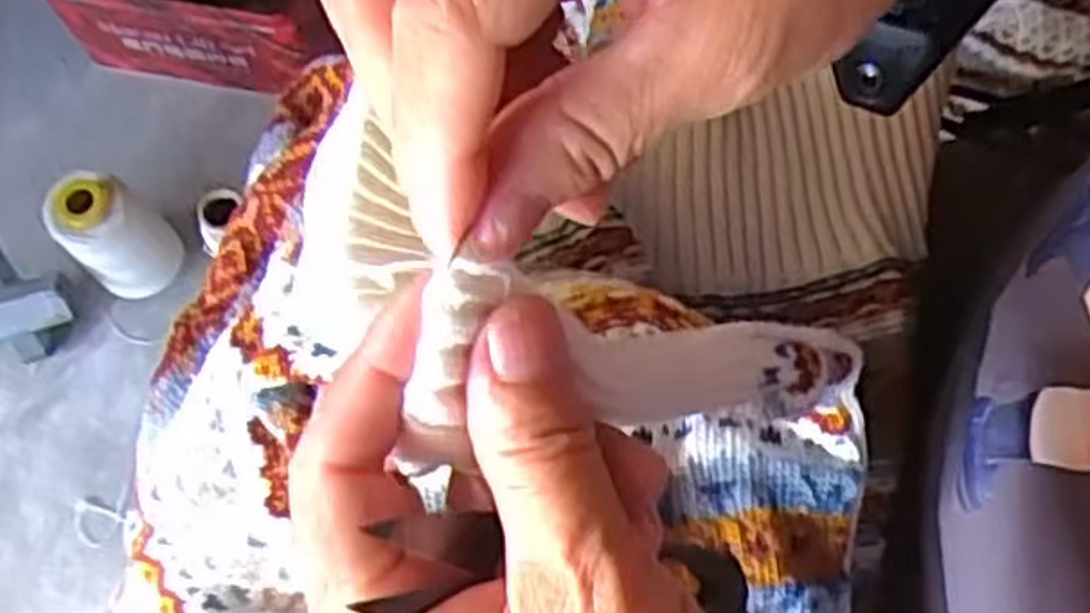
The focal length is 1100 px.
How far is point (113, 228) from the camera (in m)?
0.689
